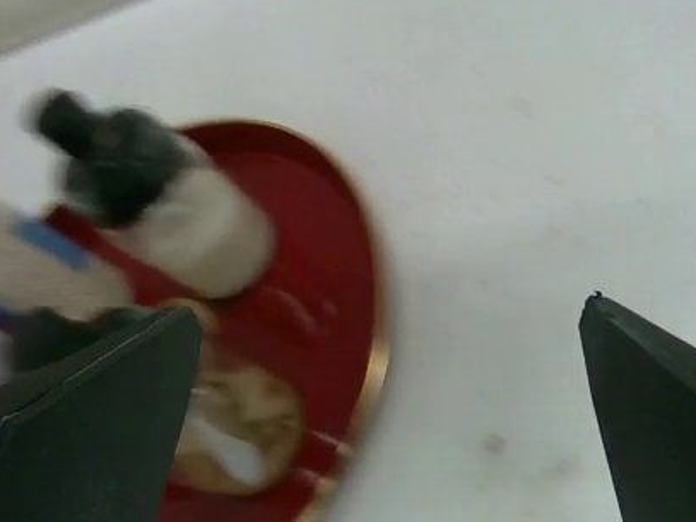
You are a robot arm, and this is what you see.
### So how far away from us is the spot at <469, 438> in this picture?
roughly 32 cm

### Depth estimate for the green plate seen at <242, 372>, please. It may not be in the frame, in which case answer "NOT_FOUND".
NOT_FOUND

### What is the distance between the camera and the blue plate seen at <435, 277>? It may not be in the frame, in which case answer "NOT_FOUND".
NOT_FOUND

### Find the tray and give the pixel. It may not be in the frame, in which case answer "NOT_FOUND".
<375, 310>

